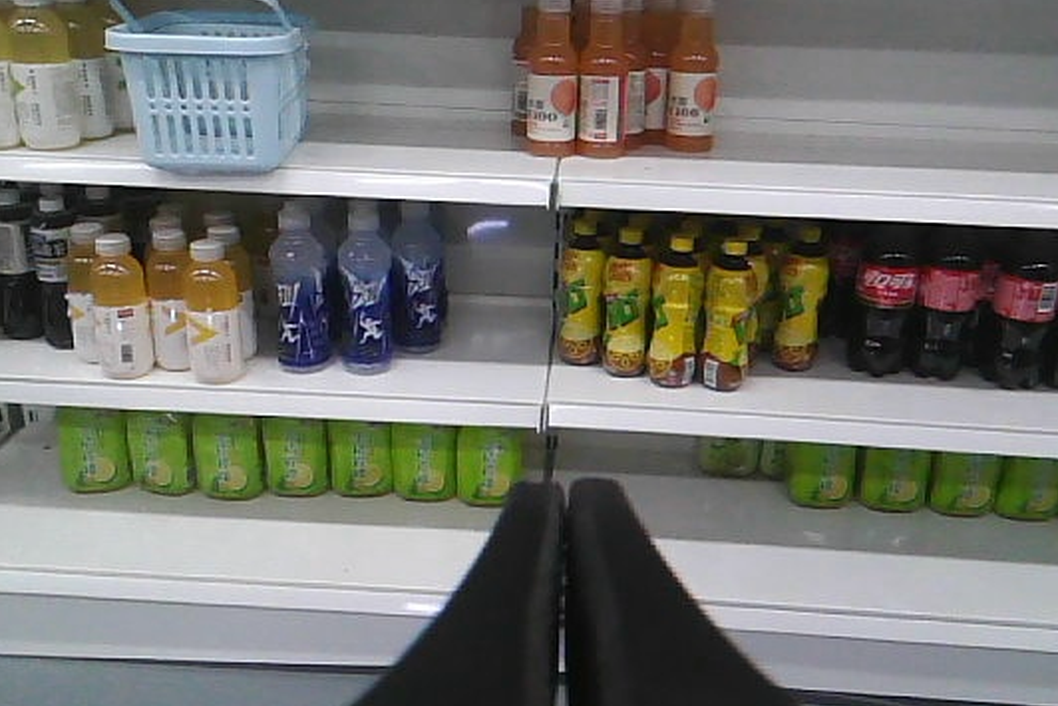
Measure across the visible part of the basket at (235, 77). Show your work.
True size ≈ 20.6 cm
Edge pixels: (126, 77), (305, 77)
Size in the image = 305 - 126 = 179 px
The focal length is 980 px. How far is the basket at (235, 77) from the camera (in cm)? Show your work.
Distance from the camera = focal length * true size / size in the image = 980 * 20.6 / 179 = 112.8 cm
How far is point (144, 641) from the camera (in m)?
1.37
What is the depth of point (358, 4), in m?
1.43
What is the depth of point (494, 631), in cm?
8.2
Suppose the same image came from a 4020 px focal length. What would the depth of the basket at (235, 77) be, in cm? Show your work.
Distance from the camera = focal length * true size / size in the image = 4020 * 20.6 / 179 = 462.6 cm
